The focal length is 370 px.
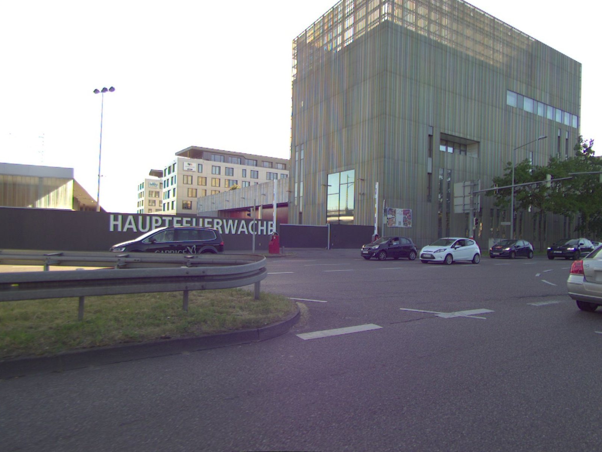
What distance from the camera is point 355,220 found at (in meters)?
39.3

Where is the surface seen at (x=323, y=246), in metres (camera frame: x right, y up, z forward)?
(1.87, -1.69, 31.12)

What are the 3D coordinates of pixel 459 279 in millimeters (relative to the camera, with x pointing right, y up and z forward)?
(4873, -1581, 11671)

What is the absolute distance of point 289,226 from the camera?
31.4 metres

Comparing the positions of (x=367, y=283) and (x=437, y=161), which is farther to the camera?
(x=437, y=161)

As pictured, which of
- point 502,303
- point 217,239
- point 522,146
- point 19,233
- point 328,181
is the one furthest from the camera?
point 522,146

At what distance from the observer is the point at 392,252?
24056 millimetres

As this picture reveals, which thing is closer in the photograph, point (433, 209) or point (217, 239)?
point (217, 239)

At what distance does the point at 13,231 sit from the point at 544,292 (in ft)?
82.8

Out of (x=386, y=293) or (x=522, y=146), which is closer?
(x=386, y=293)

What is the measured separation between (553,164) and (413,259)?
30.1m

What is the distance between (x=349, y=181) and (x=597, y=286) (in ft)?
132

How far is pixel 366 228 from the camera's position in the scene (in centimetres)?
3613

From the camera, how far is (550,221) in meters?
54.6

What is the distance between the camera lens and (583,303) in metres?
7.73

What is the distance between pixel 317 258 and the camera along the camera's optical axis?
20701mm

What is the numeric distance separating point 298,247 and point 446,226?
66.7ft

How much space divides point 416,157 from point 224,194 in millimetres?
42078

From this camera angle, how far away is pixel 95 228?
22.9 metres

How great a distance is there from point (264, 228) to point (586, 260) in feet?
79.0

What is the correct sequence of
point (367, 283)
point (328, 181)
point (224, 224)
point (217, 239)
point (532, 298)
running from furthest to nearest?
point (328, 181) > point (224, 224) > point (217, 239) > point (367, 283) > point (532, 298)

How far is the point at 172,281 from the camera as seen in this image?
4.77 m

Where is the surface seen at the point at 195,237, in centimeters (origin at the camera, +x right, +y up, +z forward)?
(-447, -48, 1550)
